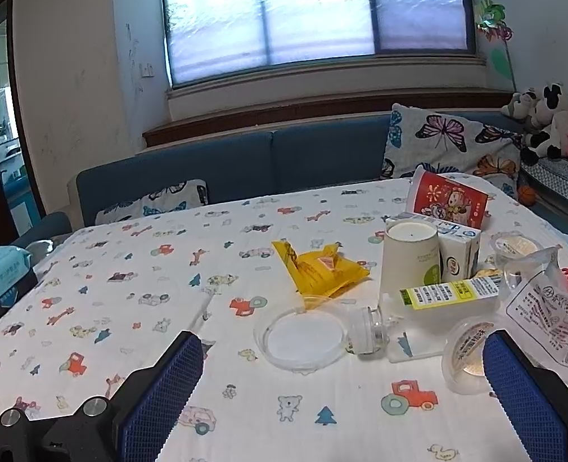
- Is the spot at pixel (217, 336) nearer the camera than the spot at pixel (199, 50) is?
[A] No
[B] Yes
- B
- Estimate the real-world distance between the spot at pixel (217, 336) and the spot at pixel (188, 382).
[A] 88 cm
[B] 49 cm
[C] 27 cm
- C
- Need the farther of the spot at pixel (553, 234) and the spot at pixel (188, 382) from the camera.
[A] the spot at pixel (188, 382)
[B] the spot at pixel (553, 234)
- B
